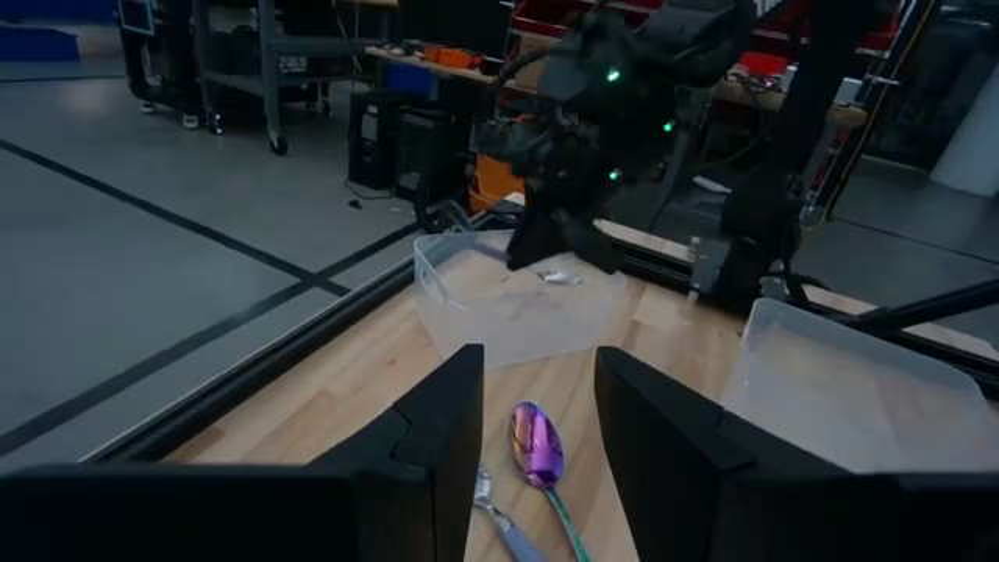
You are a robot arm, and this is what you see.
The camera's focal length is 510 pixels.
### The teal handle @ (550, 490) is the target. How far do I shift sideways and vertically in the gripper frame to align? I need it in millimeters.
right by 23 millimeters; down by 205 millimeters

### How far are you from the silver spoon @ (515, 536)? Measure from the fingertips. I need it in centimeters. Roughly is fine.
about 26 centimeters

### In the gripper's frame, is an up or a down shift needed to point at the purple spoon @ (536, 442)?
down

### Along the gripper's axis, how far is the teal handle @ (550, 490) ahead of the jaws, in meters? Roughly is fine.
about 0.19 meters

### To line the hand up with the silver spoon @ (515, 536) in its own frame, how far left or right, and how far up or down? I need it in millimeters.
left by 2 millimeters; down by 206 millimeters

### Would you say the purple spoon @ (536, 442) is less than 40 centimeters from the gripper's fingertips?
yep

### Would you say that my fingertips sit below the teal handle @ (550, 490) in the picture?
nope

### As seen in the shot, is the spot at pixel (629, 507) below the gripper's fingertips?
yep

